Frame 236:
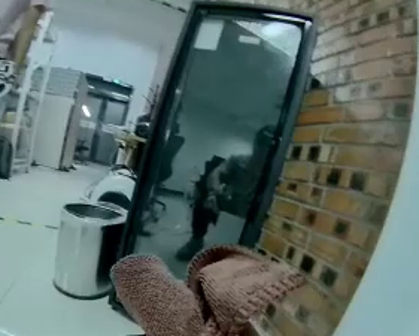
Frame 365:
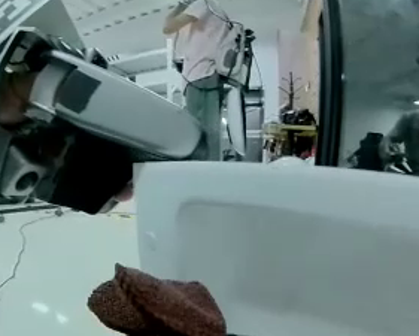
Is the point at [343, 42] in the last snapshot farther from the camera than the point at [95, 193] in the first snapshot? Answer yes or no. no
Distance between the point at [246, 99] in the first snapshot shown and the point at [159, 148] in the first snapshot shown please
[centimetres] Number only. 27.9
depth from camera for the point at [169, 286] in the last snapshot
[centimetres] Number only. 9.2
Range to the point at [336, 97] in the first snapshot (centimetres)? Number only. 63.8
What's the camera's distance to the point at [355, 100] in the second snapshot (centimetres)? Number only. 54.7
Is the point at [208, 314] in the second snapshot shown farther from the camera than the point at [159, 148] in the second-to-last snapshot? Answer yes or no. no
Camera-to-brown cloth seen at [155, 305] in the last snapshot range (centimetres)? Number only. 8.3
